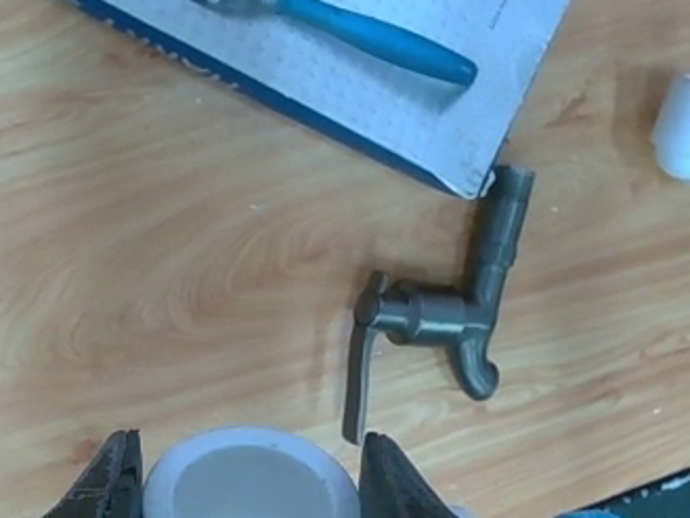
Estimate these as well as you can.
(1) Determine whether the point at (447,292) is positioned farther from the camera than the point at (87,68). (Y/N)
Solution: Y.
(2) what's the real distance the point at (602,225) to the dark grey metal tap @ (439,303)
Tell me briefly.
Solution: 10.3 cm
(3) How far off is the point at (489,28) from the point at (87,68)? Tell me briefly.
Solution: They're about 15.9 cm apart.
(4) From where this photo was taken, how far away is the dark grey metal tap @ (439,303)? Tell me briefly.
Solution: 39.7 cm, roughly.
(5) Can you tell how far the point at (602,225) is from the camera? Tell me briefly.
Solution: Estimated at 44.9 cm.
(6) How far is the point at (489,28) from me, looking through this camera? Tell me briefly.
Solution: I'd estimate 37.3 cm.
